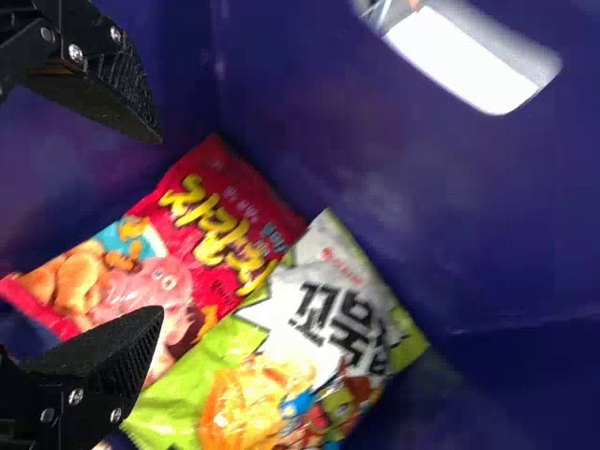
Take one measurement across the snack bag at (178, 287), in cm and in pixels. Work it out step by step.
Physical size ~ 12.5 cm
Opposite edges: (119, 221), (213, 325)
Apparent size = sqrt((213 - 119)**2 + (325 - 221)**2) = 140 px
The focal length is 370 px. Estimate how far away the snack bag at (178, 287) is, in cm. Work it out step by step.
Depth = focal length * physical size / apparent size = 370 * 12.5 / 140 = 33.0 cm
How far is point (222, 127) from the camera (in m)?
0.398
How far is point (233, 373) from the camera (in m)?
0.290
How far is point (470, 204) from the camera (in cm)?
23.0
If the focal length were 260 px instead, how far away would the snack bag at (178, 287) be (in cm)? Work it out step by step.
Depth = focal length * physical size / apparent size = 260 * 12.5 / 140 = 23.2 cm
